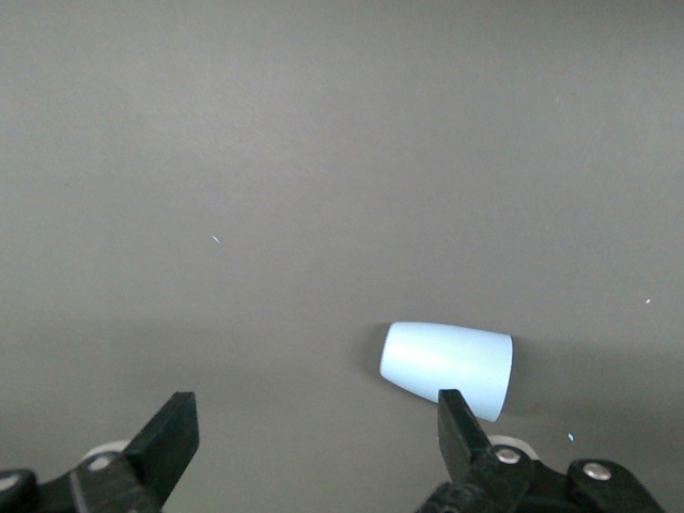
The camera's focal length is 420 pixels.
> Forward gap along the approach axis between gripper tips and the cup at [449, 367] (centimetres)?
Approximately 18.2cm
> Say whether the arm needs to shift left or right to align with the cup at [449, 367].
Right
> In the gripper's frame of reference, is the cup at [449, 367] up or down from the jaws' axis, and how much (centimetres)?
Down 4.3cm
